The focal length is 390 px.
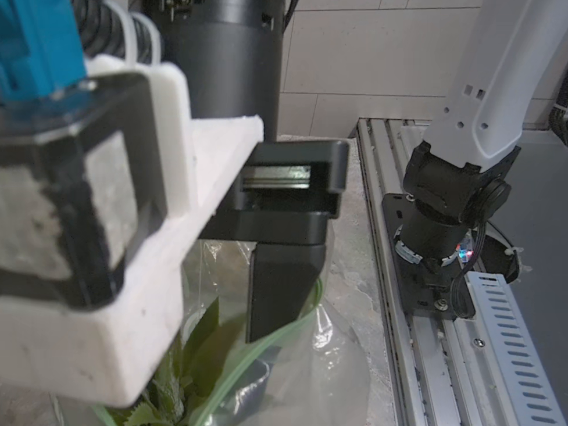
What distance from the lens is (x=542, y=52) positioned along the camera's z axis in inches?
15.49

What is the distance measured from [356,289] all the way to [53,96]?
48.2cm

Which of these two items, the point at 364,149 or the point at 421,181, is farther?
the point at 364,149

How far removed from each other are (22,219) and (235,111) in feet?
0.31

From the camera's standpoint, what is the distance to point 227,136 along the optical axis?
110mm

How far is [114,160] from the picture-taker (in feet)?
0.17

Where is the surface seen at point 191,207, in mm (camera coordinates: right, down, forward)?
(-18, -1, 74)

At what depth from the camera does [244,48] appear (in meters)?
0.14

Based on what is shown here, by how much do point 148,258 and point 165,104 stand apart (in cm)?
2.5

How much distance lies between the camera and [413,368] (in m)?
0.44

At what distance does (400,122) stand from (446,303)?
388 millimetres

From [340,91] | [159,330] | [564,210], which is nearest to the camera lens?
[159,330]

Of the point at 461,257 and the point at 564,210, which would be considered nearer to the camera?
the point at 461,257

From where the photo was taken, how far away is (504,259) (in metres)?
0.56

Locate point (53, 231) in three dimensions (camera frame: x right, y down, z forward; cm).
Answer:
(-3.0, 0.2, 4.5)

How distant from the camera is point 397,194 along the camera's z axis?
0.63m

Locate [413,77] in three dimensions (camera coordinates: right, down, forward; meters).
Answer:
(0.193, -0.202, 0.770)

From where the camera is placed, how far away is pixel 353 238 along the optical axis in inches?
22.55

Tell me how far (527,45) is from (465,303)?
242 millimetres

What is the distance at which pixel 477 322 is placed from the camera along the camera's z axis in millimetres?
491

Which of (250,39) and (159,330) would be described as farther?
(250,39)

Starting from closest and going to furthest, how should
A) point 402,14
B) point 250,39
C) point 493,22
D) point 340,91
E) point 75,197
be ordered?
point 75,197 → point 250,39 → point 493,22 → point 402,14 → point 340,91

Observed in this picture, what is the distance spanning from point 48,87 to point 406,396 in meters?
0.43
